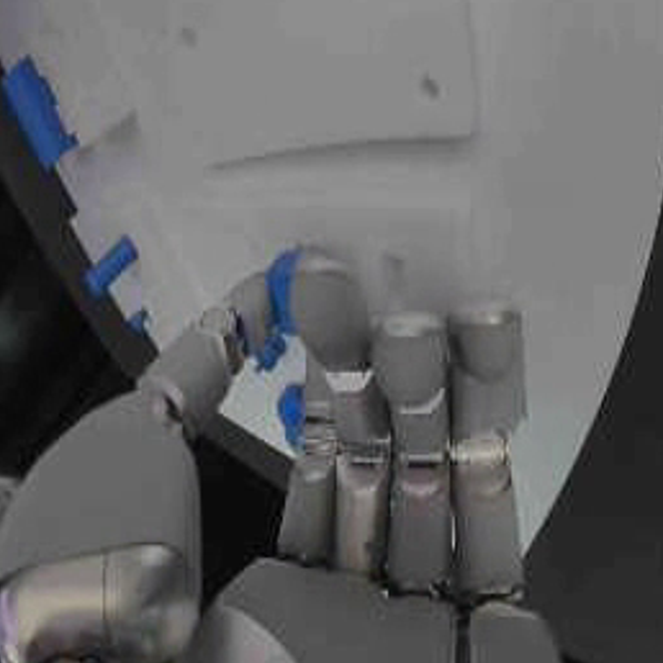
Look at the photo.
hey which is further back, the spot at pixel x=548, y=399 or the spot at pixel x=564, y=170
the spot at pixel x=548, y=399
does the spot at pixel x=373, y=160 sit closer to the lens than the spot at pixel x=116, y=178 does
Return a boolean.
true
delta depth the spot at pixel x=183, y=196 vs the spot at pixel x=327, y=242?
4.1 centimetres
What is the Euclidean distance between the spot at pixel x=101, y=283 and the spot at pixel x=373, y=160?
18.1 centimetres
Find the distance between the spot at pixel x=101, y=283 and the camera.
18.9 centimetres
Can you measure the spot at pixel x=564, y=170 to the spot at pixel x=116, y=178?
23.0 centimetres
